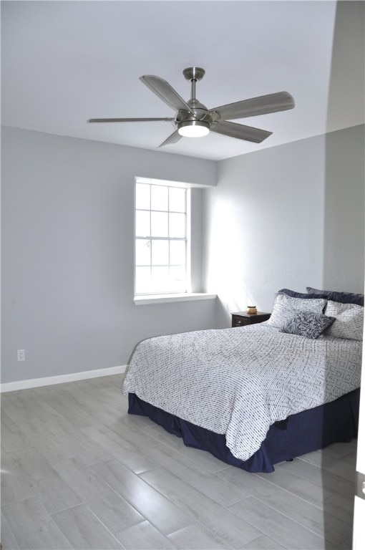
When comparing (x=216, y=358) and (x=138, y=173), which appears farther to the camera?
(x=138, y=173)

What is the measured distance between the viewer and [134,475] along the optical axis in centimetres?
281

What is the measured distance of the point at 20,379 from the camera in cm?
458

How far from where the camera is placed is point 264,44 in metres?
2.70

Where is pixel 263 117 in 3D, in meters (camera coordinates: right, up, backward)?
(0.76, 1.47, -4.09)

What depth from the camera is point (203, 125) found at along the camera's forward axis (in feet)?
9.16

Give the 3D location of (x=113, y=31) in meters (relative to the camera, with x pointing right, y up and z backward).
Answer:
(-0.40, 1.42, -2.55)

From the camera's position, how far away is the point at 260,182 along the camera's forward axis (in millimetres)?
5410

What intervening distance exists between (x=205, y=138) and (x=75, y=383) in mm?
3061

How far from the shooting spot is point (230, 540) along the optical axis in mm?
2174

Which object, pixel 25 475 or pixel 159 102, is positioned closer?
pixel 25 475

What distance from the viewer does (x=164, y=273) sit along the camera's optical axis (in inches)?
238

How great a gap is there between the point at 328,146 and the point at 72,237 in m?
2.94

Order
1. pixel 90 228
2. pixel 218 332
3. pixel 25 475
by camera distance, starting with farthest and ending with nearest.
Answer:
pixel 90 228, pixel 218 332, pixel 25 475

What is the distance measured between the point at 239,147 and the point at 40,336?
318 centimetres

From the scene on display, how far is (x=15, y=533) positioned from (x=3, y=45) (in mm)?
2804

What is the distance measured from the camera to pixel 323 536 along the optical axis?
2203 millimetres

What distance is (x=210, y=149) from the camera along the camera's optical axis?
5336mm

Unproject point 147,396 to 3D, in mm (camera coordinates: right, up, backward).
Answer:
(-286, -1001, -3598)

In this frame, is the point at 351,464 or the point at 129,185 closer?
the point at 351,464

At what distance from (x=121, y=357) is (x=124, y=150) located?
2501mm

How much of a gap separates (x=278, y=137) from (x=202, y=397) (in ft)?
10.1

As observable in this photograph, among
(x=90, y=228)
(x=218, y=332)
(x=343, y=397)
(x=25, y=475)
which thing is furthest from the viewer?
(x=90, y=228)
